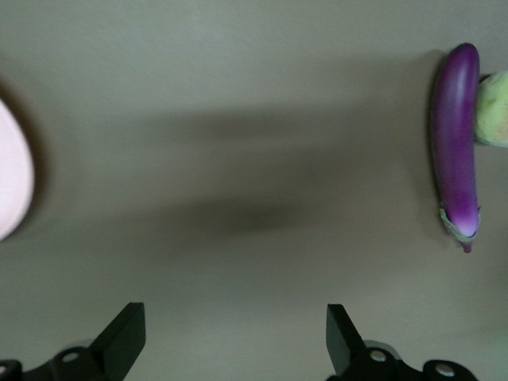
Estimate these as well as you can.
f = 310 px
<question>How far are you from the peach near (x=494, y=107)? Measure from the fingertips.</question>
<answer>0.307 m from the fingertips.</answer>
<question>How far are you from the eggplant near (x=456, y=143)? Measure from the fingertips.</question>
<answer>0.285 m from the fingertips.</answer>
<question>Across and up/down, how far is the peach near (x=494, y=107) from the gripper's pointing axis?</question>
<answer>Shift 0.238 m to the right and 0.133 m up.</answer>
